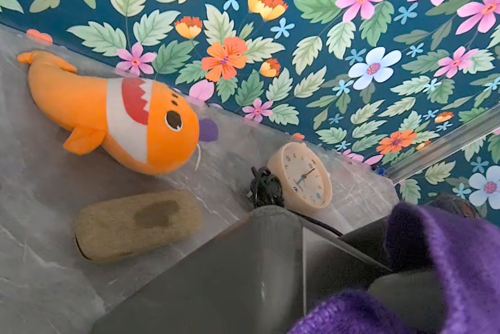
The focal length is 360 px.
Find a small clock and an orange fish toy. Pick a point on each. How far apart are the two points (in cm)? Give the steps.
Small clock: at (295, 163), depth ≈ 64.1 cm
Orange fish toy: at (125, 114), depth ≈ 39.7 cm
Offset across the image ≈ 23.9 cm
Depth offset = 64.1 - 39.7 = 24.4 cm
Straight-line distance = sqrt(offset across the image^2 + depth offset^2) = sqrt(23.9^2 + 24.4^2) = 34.2 cm
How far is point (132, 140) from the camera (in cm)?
39.9
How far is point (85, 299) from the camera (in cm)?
37.2
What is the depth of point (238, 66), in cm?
59.2
